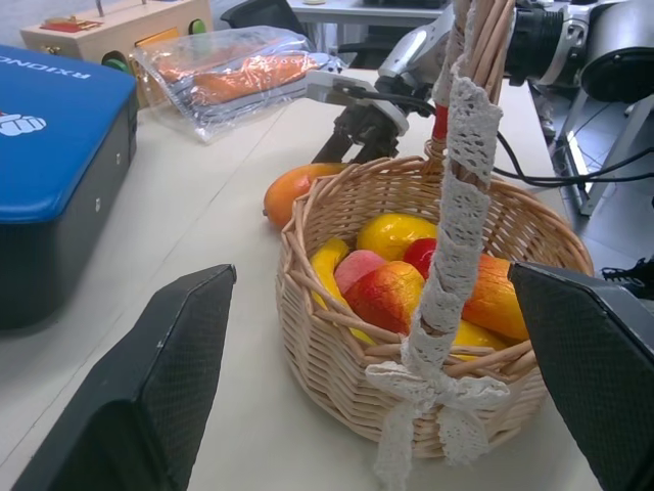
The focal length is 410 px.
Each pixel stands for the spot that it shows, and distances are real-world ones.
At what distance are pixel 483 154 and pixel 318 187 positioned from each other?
16.7 centimetres

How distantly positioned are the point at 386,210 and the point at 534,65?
180 millimetres

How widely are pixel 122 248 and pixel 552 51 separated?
42.2 centimetres

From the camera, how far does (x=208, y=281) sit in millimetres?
84

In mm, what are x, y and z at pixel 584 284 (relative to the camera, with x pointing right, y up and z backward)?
(49, -7, -76)

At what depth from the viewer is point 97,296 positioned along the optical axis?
0.34m

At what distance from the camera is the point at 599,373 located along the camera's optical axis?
0.225ft

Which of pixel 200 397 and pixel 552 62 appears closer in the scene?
pixel 200 397

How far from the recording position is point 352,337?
0.20 meters

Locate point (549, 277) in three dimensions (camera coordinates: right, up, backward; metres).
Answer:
(0.048, -0.006, -0.086)

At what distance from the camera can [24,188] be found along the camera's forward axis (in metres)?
0.27

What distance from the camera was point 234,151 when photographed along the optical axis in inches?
21.36

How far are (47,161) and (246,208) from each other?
189 millimetres

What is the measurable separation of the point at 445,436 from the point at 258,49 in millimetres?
643

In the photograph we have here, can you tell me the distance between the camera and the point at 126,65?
0.60 m

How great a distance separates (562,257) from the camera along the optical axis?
10.52 inches

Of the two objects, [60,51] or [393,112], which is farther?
[60,51]

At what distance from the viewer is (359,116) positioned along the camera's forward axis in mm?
411

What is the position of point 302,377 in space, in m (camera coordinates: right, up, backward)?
(-0.015, -0.081, -0.251)

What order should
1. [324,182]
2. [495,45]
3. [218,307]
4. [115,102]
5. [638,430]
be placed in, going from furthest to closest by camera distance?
1. [115,102]
2. [324,182]
3. [495,45]
4. [218,307]
5. [638,430]

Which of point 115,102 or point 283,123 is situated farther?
point 283,123

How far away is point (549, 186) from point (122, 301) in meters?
0.46

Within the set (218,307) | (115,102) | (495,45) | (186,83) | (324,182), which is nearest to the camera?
(218,307)
